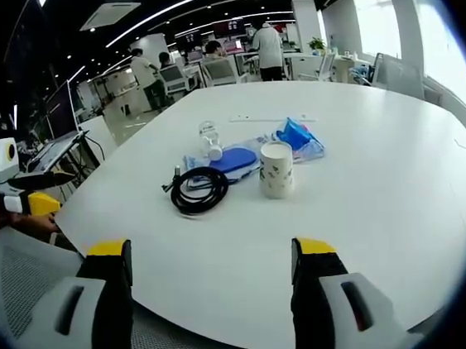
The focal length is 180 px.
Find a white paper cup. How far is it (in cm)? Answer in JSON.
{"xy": [276, 174], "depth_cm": 26.6}
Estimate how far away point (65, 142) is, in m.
0.553
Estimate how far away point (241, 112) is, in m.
0.628
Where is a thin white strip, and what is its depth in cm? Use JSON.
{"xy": [125, 33], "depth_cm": 348.2}
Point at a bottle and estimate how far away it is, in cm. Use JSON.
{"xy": [211, 145], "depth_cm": 40.6}
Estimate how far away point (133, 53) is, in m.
2.869
